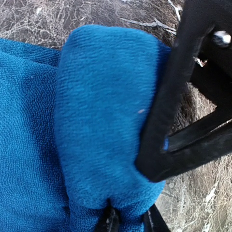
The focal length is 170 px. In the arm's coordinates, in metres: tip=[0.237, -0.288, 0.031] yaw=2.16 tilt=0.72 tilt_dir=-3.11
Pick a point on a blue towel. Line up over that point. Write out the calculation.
Blue towel: at (96, 120)
Spot straight below the gripper: (130, 204)
Gap right in the picture ≈ -0.027 m
Gap up in the picture ≈ 0.048 m
Picture right, in the arm's axes = (cos(yaw), sin(yaw)) = (cos(2.16), sin(2.16)) = (-0.556, 0.831)
Picture up, in the arm's axes = (-sin(yaw), cos(yaw)) = (-0.831, -0.556)
Move = gap right × picture right + gap up × picture up = -0.027 × (-0.556, 0.831) + 0.048 × (-0.831, -0.556) = (-0.025, -0.049) m
Goal = tip + move = (0.237, -0.288) + (-0.025, -0.049) = (0.212, -0.337) m
Length of the move = √((-0.025)² + (-0.049)²) = 0.055 m
Lined up already (within 0.02 m)? 0.055 ≥ 0.02, so no
